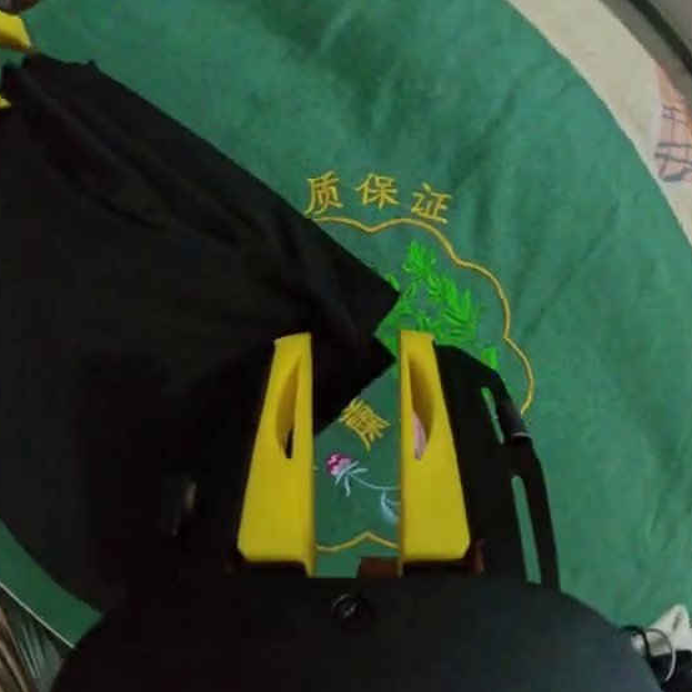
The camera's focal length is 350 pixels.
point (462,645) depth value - 38 millimeters
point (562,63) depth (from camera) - 228 millimeters
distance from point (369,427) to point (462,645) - 189 millimeters
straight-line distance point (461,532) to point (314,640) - 35 millimeters
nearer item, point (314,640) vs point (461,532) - point (314,640)
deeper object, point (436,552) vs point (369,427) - point (369,427)
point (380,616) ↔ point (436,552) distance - 20 millimeters
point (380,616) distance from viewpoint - 43 millimeters
